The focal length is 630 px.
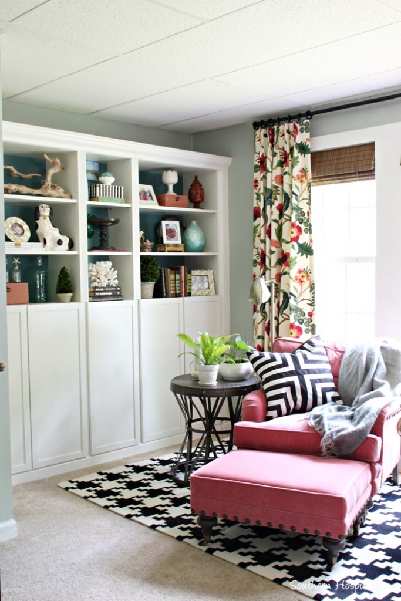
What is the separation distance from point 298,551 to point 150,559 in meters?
0.68

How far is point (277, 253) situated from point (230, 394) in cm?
144

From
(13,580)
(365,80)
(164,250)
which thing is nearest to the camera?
(13,580)

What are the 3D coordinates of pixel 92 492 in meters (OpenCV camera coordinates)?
(-0.65, 1.15, 3.81)

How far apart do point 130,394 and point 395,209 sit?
7.32 ft

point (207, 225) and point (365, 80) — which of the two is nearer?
point (365, 80)

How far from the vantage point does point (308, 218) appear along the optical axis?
4.58 m

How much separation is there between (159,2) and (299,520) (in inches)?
89.3

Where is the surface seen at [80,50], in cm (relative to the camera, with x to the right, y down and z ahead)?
(-62, -128, 325)

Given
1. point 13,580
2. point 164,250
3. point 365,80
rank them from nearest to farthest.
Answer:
point 13,580 → point 365,80 → point 164,250

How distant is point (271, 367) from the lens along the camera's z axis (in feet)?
12.2

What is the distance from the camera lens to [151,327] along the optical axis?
4.69 meters

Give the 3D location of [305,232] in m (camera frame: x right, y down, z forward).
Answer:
(0.76, -0.49, 4.59)

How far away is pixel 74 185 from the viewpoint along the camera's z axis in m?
4.30

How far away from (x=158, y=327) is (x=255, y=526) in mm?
1896

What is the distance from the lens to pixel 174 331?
4844mm

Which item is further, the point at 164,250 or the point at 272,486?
the point at 164,250

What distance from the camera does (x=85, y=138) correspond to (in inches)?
167

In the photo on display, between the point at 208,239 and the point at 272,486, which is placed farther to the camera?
the point at 208,239

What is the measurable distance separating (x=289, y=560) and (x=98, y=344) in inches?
82.1

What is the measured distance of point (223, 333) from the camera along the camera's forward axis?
5.21 meters

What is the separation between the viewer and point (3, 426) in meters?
3.15

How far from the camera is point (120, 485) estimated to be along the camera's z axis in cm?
392
